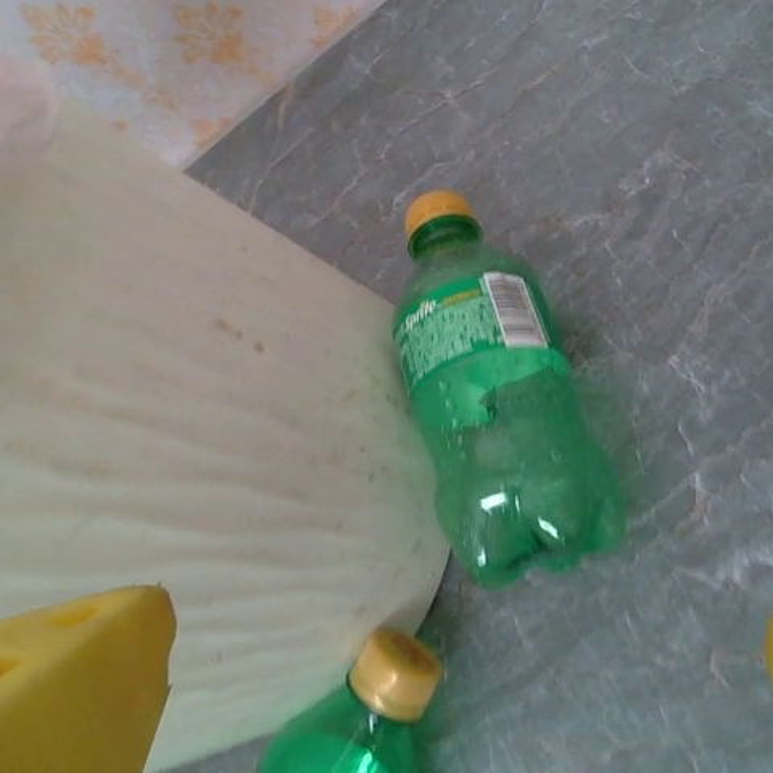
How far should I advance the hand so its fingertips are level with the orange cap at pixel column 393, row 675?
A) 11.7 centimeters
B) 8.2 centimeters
B)
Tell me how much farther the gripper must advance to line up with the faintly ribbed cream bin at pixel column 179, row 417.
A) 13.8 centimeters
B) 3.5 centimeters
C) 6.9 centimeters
C)
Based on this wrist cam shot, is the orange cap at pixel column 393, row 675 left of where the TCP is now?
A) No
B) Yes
B)
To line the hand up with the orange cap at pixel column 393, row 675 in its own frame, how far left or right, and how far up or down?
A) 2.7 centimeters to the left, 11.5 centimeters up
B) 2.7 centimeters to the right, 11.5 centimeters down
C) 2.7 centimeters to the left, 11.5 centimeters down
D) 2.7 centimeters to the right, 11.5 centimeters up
C)
